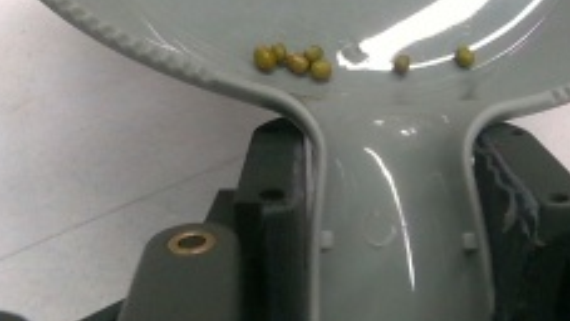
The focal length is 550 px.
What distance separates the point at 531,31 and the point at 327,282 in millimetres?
78

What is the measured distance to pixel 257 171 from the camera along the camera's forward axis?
3.48 inches

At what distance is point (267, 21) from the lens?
125mm

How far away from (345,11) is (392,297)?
0.071 meters

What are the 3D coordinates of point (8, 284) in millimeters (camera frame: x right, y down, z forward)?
(-74, 34, 155)

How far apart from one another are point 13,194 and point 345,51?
11.0 cm

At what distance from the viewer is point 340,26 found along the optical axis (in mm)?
127

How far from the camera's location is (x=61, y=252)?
162mm

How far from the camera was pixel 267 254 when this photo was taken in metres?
0.078

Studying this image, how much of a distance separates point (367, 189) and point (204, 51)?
0.050m

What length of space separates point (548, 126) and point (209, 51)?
0.145m

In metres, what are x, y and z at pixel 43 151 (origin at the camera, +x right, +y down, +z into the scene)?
(-0.074, -0.002, 0.180)

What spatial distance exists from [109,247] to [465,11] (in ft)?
0.384

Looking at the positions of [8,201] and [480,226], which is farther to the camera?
[8,201]

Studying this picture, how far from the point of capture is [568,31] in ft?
0.369

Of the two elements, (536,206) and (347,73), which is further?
(347,73)

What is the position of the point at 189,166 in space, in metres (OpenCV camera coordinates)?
(-0.030, 0.002, 0.182)

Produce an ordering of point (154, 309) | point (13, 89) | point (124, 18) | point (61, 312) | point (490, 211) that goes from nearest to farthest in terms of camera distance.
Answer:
point (154, 309)
point (490, 211)
point (124, 18)
point (61, 312)
point (13, 89)

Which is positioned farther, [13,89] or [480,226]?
[13,89]

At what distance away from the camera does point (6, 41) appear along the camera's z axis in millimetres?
203

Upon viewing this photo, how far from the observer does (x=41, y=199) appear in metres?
0.171

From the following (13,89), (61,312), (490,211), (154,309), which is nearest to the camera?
(154,309)

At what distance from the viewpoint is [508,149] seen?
0.089m
